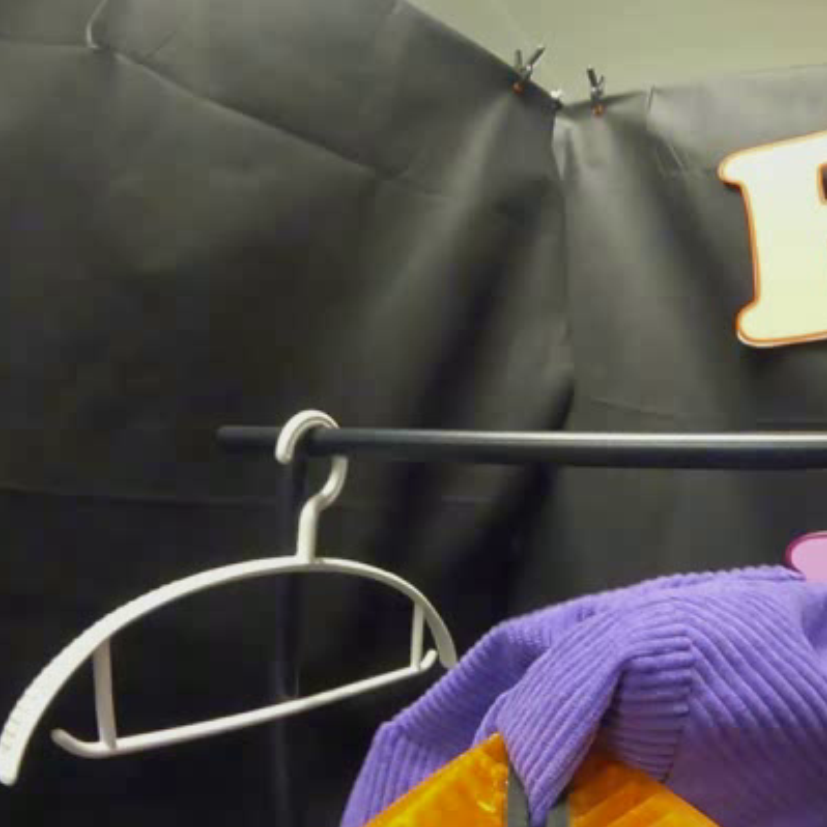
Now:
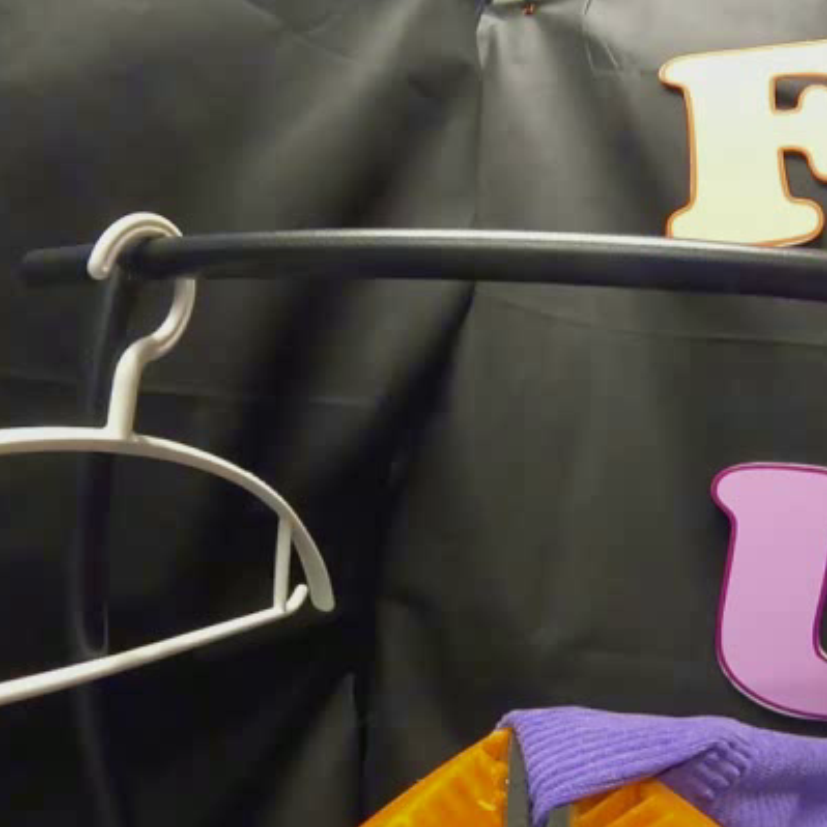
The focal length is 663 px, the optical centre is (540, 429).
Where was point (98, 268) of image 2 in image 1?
[282, 456]
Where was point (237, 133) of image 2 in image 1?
[356, 284]
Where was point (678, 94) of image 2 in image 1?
[737, 191]
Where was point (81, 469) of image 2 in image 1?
[280, 583]
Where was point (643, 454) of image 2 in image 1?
[727, 530]
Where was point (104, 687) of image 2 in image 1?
[292, 719]
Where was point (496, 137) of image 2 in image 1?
[580, 246]
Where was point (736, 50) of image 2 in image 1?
[785, 141]
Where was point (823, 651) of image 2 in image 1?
out of view
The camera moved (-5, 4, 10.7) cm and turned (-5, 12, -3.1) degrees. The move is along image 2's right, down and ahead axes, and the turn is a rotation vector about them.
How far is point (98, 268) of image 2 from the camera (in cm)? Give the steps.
In image 1: (282, 456)
Lens distortion: too large to triangulate
Depth ~ 17.5 cm
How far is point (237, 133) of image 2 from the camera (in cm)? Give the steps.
In image 1: (356, 284)
Lens distortion: too large to triangulate
Depth ~ 42.2 cm
